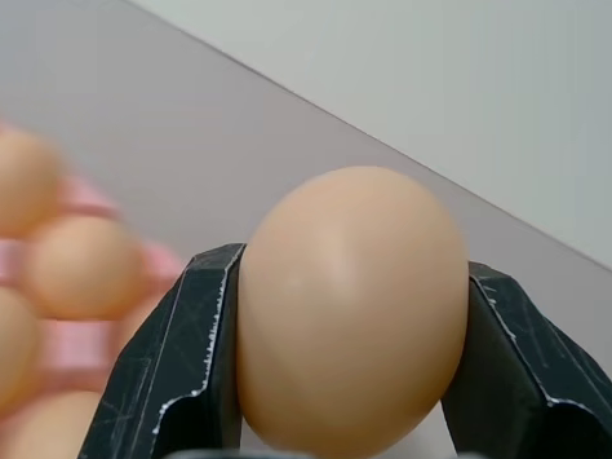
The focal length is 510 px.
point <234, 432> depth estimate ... 3 inches
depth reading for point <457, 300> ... 3 inches
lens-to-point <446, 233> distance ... 3 inches
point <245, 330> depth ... 3 inches
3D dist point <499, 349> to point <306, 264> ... 1 inch
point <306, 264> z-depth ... 3 inches
